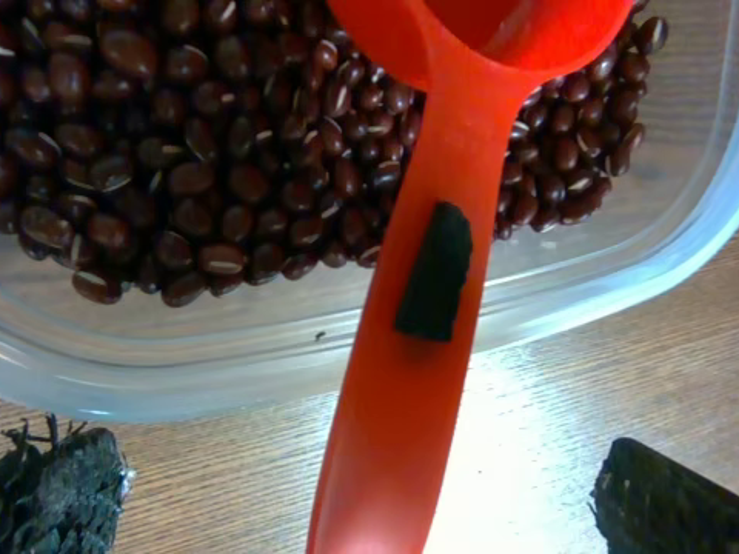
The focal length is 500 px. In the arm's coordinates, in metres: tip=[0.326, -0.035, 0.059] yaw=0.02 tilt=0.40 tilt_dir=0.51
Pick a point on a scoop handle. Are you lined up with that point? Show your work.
Scoop handle: pixel (404, 382)
Where the gripper would land: (365, 459)
Gap right in the picture ≈ -0.001 m
Gap up in the picture ≈ 0.026 m
Picture right, in the arm's axes = (cos(yaw), sin(yaw)) = (cos(0.02), sin(0.02)) = (1.000, 0.020)
Picture up, in the arm's axes = (-sin(yaw), cos(yaw)) = (-0.020, 1.000)
Move = gap right × picture right + gap up × picture up = -0.001 × (1.000, 0.020) + 0.026 × (-0.020, 1.000) = (-0.002, 0.026) m
Target = tip + move = (0.326, -0.035) + (-0.002, 0.026) = (0.324, -0.009) m
Length of the move = √((-0.002)² + 0.026²) = 0.026 m
Lined up (within 0.02 m)? 0.026 ≥ 0.02, so no
